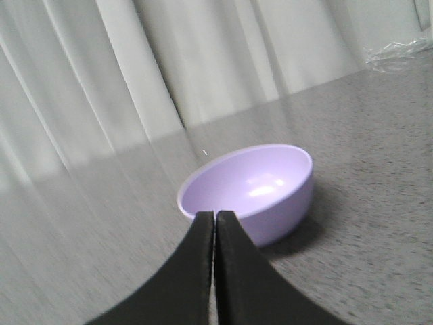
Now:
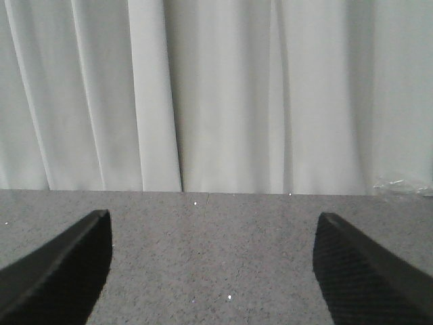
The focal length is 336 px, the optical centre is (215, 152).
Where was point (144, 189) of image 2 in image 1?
[150, 139]
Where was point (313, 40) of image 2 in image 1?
out of view
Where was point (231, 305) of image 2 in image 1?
hidden
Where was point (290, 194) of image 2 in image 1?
[287, 95]
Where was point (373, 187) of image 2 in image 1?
[365, 62]
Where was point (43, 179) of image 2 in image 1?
[57, 160]
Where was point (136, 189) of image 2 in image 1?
[143, 142]
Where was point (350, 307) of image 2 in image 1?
on the gripper
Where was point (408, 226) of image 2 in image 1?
[406, 73]
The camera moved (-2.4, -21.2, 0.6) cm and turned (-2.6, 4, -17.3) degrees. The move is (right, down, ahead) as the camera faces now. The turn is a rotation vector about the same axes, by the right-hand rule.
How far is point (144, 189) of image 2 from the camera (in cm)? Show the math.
Same point in image 1: (150, 139)
Lens distortion: small
Without the rotation = (150, 139) rotated by (2.6, -4, 17.3) degrees = (135, 101)
Parallax in y = 101 - 189 = -88 px
Pixels from centre = 101 - 152 = -51 px
Depth = (focal length × move down - pixels from centre × move ahead) / parallax = (336 × (-21.2) - (-51) × 0.6) / (-88) = (-7123.2 - (-30.6)) / (-88) = -7092.6 / (-88) = 80.6 cm
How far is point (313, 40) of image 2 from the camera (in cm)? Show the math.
Same point in image 1: out of view, so can't triangulate
Depth ≈ 66.1 cm
